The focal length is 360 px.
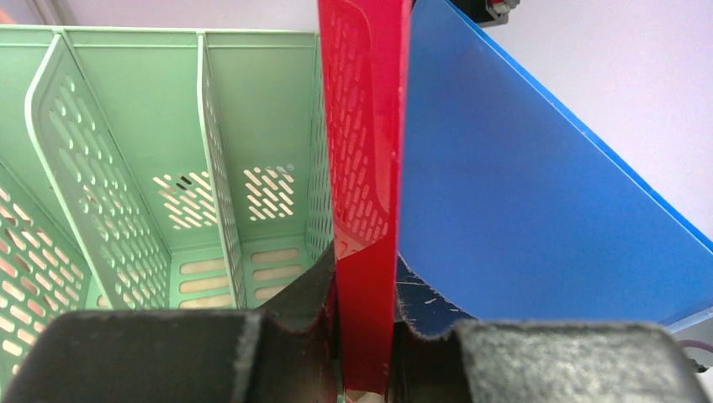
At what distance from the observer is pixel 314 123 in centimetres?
32.1

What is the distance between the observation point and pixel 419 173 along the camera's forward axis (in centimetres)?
25.9

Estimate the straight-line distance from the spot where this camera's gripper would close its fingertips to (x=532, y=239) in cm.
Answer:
9.8

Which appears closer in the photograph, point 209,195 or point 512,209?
point 512,209

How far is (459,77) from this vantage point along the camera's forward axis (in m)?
0.228

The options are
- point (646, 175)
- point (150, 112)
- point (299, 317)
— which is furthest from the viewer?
point (646, 175)

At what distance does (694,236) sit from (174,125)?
1.076ft

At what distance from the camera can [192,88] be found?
10.57 inches

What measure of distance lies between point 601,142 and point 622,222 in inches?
1.55

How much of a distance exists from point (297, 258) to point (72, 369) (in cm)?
42.6

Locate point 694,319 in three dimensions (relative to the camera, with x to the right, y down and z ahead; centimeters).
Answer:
(12.9, 4.6, 14.0)

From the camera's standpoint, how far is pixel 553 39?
388 mm

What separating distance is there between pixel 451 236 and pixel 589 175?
89 mm

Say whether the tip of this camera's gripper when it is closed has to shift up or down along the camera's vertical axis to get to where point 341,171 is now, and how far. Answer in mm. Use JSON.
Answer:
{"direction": "up", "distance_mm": 25}

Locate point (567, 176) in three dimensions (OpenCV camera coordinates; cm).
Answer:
(10.0, -1.2, 17.6)

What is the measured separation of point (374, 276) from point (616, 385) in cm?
5.3

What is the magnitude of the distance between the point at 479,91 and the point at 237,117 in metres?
0.193

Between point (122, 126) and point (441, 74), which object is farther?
point (122, 126)

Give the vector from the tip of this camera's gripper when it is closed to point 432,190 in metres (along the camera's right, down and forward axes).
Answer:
(0.048, -0.027, 0.099)

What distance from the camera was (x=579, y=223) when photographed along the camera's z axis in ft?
0.563

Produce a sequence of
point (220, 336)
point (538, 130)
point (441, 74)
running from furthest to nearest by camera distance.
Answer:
1. point (441, 74)
2. point (538, 130)
3. point (220, 336)

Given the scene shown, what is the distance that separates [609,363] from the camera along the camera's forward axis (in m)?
0.031

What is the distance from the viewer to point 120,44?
0.232 m

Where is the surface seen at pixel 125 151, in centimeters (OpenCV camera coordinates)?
(-19.4, -4.1, 29.5)

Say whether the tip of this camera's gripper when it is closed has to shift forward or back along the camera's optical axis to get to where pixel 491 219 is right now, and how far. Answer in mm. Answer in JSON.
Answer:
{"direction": "forward", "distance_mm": 61}

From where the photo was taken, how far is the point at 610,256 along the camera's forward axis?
0.531 ft

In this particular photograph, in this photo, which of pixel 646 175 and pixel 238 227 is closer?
pixel 238 227
